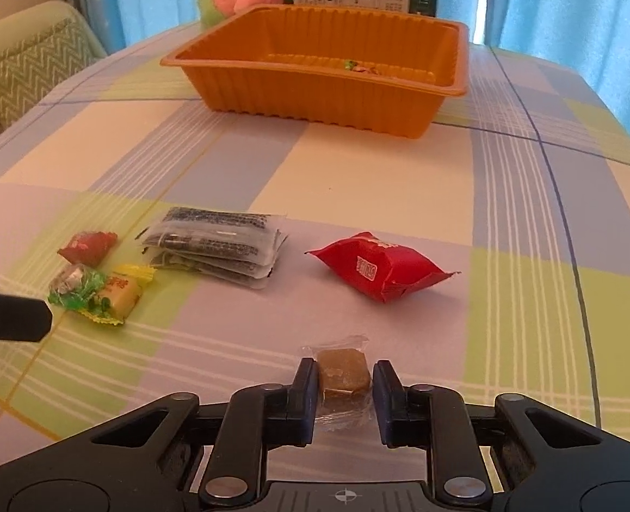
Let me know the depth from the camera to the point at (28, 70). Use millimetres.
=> That's 873 mm.
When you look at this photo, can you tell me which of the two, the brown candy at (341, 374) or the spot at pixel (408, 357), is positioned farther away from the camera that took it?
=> It would be the spot at pixel (408, 357).
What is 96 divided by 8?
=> 96 divided by 8 is 12.
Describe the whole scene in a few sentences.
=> A black gripper holds a brown piece in a clear wrapper above a table with a checked cloth in pastel colours. On the table are a red packet, a stack of clear packets with dark contents, and a few small wrapped pieces in red, green and yellow. An orange plastic tray sits further back, with blue curtains behind it.
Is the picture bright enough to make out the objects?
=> Yes, it's well lit
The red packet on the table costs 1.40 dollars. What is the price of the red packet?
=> 1.40 dollars
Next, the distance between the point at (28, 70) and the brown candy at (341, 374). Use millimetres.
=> Around 1269 mm, point to point.
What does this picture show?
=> It shows a robotic gripper holding a small wrapped brown piece over a table with other small packets and an orange tray.
